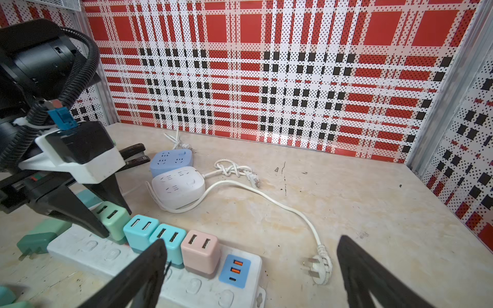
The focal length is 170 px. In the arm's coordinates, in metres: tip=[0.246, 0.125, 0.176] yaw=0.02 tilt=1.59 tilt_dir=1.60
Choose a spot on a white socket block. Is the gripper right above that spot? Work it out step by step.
White socket block: at (179, 186)
Spot straight below the gripper: below the image
Gap right in the image ≈ -0.142 m
Gap up in the image ≈ 0.235 m
Image right, in the arm's axes = (cos(yaw), sin(yaw)) = (cos(0.02), sin(0.02)) = (1.000, 0.020)
Image up, in the arm's axes = (-sin(yaw), cos(yaw)) = (-0.020, 1.000)
Move = gap right · image right + gap up · image up = -0.142 · (1.000, 0.020) + 0.235 · (-0.020, 1.000) = (-0.147, 0.232) m
New position = tip + move = (0.246, 0.125) + (-0.147, 0.232) = (0.099, 0.357) m
Distance to move = √((-0.147)² + 0.232²) = 0.275 m
Lined up (within 0.02 m)? 0.275 ≥ 0.02, so no
